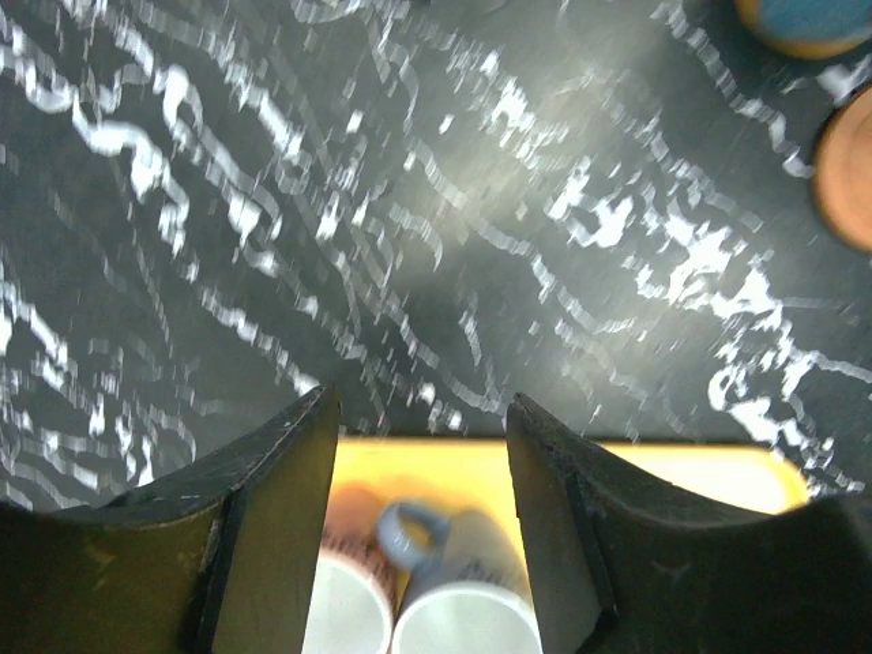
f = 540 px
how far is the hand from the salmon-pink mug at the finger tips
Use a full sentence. The Euclidean distance from the gripper fingertips to the salmon-pink mug is 13.0 cm.
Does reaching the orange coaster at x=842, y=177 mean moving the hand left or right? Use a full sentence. Aligning the TCP with the orange coaster requires a shift to the right.
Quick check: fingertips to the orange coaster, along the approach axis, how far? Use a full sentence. Counting only the direction the gripper points, the orange coaster is ahead of the jaw tips by 14.7 cm.
